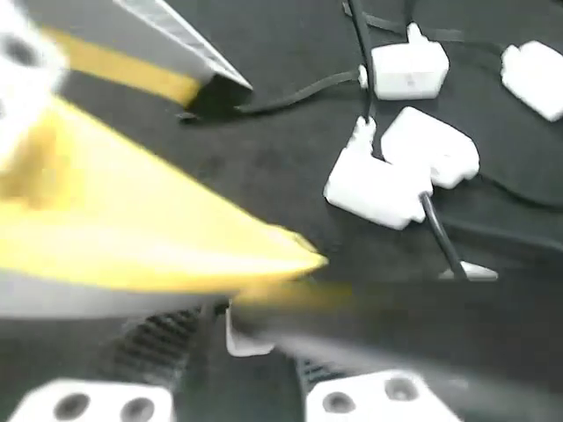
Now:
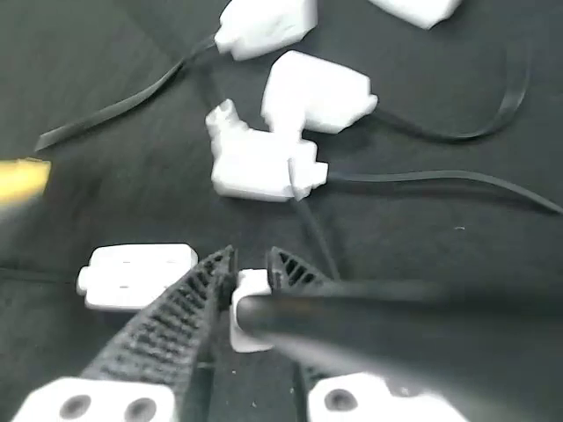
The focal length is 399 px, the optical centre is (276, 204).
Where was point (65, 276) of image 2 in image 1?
hidden
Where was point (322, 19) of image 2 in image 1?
[449, 88]
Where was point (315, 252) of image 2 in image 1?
[400, 278]
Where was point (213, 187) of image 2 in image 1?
[322, 191]
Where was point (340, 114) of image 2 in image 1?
[454, 166]
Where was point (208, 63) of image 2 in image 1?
[341, 95]
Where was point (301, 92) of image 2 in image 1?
[426, 136]
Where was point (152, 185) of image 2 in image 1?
[269, 177]
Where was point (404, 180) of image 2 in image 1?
[497, 242]
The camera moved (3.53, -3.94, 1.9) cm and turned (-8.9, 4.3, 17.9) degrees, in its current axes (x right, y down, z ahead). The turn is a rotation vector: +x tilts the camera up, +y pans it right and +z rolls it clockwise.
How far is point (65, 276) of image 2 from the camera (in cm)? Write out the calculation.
In image 1: hidden, so can't triangulate
Depth ≈ 20.9 cm
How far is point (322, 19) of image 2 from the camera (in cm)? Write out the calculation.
In image 1: (449, 88)
Lens distortion: small
With the camera's turn undone = (449, 88) rotated by (8.9, -4.3, -17.9) degrees = (370, -24)
Disparity in x = 370 - 322 = 48 px
Pixels from centre = 370 - 276 = 94 px
Depth = (focal length * move right - pixels from centre * move ahead) / disparity = (399 * 3.53 - 94 * 1.9) / 48 = (1408.47 - 178.6) / 48 = 1229.87 / 48 = 25.6 cm
